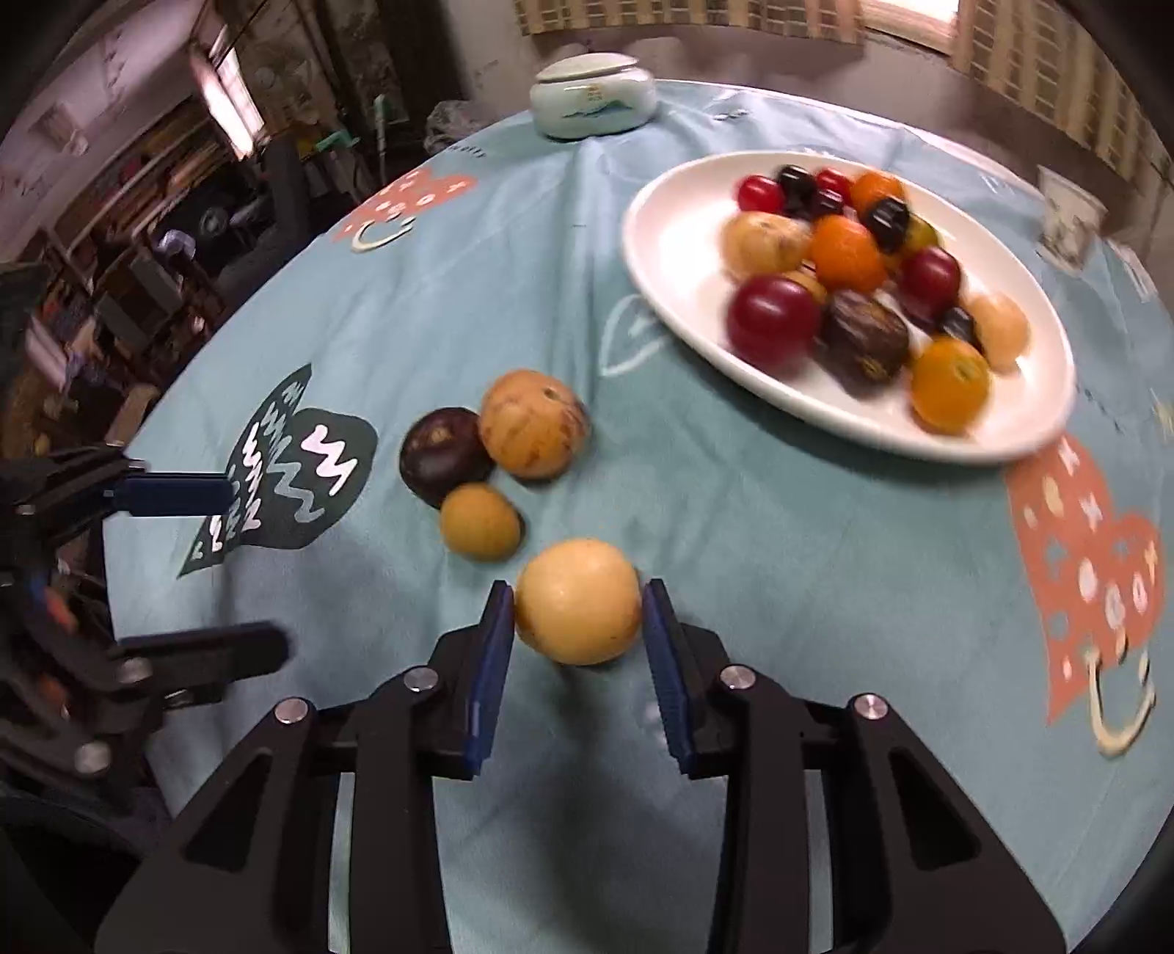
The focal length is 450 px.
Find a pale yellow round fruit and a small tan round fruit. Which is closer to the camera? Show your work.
Pale yellow round fruit: pixel (578, 600), depth ≈ 11.8 cm
Small tan round fruit: pixel (481, 522), depth ≈ 14.9 cm
Compare the depths: 11.8 < 14.9
Closer: pale yellow round fruit
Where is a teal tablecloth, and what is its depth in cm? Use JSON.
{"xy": [514, 279], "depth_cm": 24.6}
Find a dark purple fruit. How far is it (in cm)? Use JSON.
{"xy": [445, 453], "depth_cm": 16.8}
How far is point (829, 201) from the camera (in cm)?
19.6
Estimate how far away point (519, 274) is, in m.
0.248
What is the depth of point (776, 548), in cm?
14.1
